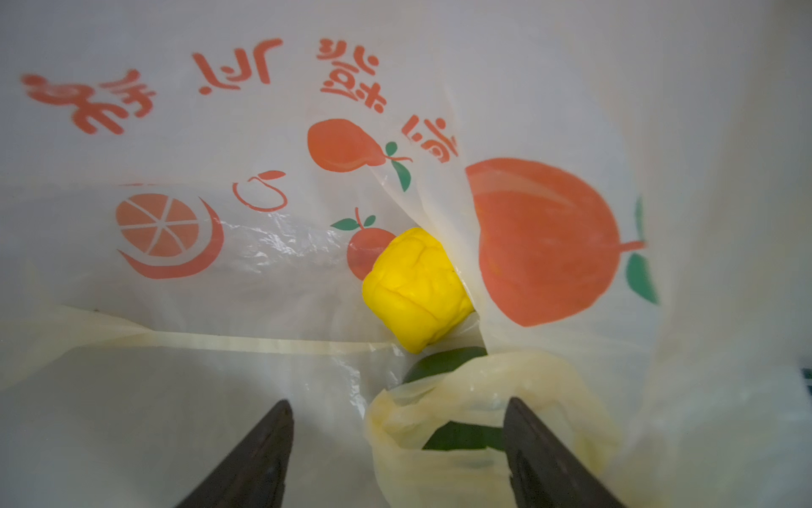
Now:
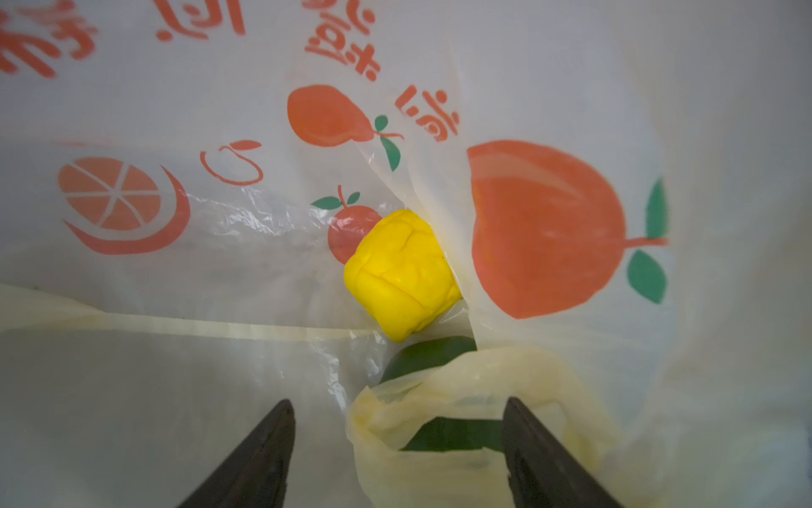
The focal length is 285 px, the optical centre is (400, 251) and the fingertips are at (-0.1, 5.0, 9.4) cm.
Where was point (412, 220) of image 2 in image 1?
[423, 237]
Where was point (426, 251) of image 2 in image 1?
[437, 266]
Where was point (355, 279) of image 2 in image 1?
[372, 294]
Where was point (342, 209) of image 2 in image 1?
[360, 230]
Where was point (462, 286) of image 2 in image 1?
[472, 298]
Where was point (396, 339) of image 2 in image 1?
[412, 350]
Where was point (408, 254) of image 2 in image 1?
[420, 269]
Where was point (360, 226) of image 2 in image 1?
[377, 245]
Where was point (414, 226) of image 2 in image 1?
[425, 242]
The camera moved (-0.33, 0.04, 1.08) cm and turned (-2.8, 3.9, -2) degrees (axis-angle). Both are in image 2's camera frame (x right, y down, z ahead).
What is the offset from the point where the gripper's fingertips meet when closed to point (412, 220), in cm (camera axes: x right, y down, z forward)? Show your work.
Match in image 1: (423, 237)
Lens distortion: small
Without the rotation = (423, 237) rotated by (2.8, -3.9, 2) degrees = (404, 224)
Shift in x = 404 - 412 = -8 px, too small to triangulate
Depth by eye ≈ 16.2 cm
Right of the camera ≈ 0.7 cm
Down from the camera ≈ -1.6 cm
From the fingertips = (right, down, depth) - fingertips = (0.7, -1.6, 16.2) - (-0.1, 5.0, 9.4) = (0.8, -6.6, 6.8) cm
Would the fingertips close on that exact spot? no
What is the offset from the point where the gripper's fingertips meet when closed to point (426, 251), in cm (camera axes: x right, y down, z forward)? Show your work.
Match in image 1: (437, 266)
Lens distortion: small
Without the rotation = (437, 266) rotated by (2.8, -3.9, 2) degrees = (417, 253)
Shift in x = 417 - 426 = -9 px, too small to triangulate
Depth by eye ≈ 15.5 cm
Right of the camera = (x - centre x) * depth / focal length = (426 - 400) * 15.5 / 285 = 1.4 cm
Down from the camera = (y - centre y) * depth / focal length = (251 - 251) * 15.5 / 285 = 0.0 cm
From the fingertips = (right, down, depth) - fingertips = (1.4, 0.0, 15.5) - (-0.1, 5.0, 9.4) = (1.5, -5.0, 6.1) cm
Would the fingertips close on that exact spot? no
